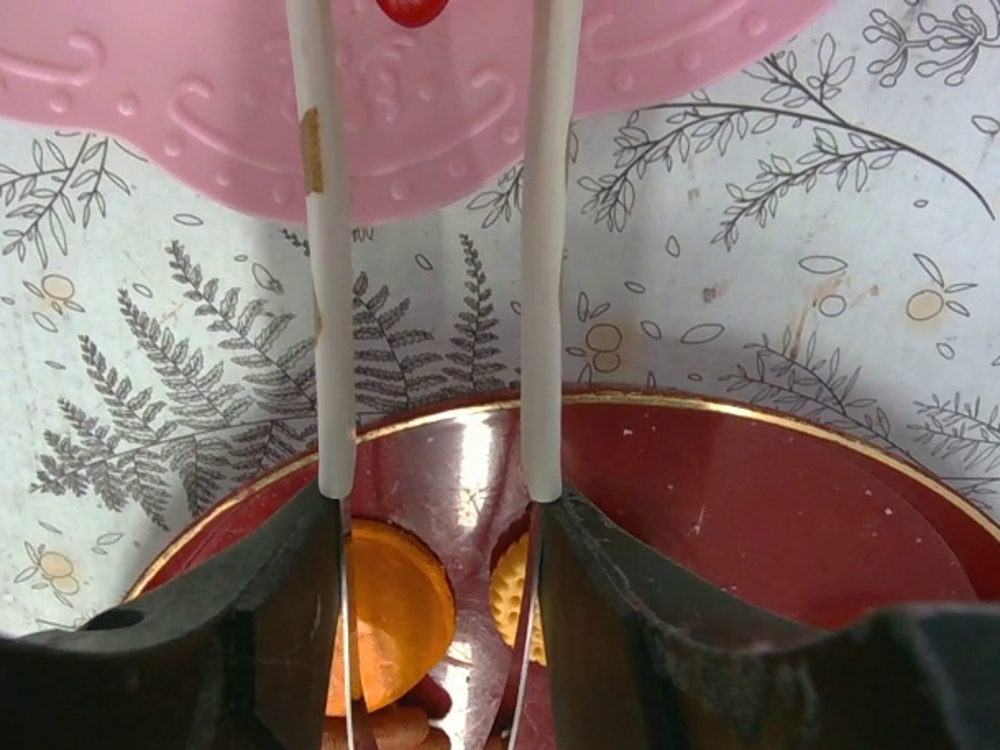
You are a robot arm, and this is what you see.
[request] Does the end effector need a leftward or rightward shift to align with the yellow biscuit seen at (506, 578)?
[reply] right
[request] What lateral offset separates the orange sweet seen at (404, 606) from the gripper's fingertips?
[reply] left by 1 cm
